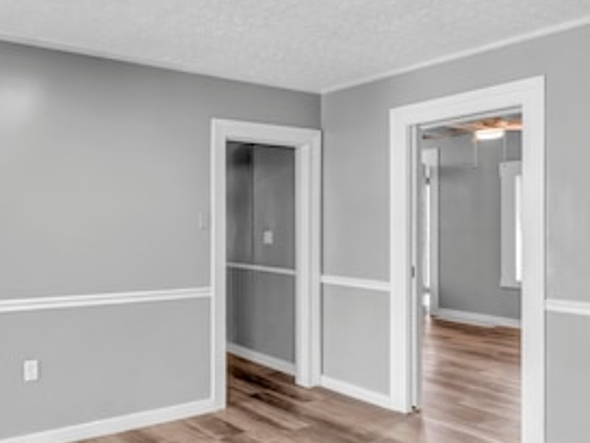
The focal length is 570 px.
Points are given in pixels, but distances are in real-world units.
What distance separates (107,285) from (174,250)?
1.80 feet

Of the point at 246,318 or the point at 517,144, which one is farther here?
the point at 517,144

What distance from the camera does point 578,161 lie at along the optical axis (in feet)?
10.8

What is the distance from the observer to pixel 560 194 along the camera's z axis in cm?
336

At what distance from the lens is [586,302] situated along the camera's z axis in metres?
3.24

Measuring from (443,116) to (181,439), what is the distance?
269 cm

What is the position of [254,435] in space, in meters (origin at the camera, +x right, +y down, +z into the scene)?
(-0.28, 1.39, 3.58)

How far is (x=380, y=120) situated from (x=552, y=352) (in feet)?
6.33

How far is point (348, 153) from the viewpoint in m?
4.55

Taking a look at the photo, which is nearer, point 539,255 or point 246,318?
point 539,255

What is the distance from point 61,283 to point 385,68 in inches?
103

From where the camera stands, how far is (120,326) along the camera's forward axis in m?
3.57

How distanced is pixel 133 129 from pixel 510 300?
19.1ft

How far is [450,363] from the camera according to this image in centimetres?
577

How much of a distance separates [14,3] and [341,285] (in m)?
3.01

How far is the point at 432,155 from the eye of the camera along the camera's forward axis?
8701 millimetres

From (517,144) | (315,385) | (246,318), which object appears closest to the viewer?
(315,385)

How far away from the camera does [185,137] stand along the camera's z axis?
12.9ft

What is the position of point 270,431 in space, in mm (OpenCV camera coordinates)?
(-188, 1391, 3664)

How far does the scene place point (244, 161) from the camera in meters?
5.67

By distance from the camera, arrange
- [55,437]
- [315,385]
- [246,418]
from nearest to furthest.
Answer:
[55,437]
[246,418]
[315,385]

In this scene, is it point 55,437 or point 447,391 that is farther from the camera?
point 447,391

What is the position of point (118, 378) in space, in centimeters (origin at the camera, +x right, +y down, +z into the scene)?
(-118, 104, 354)
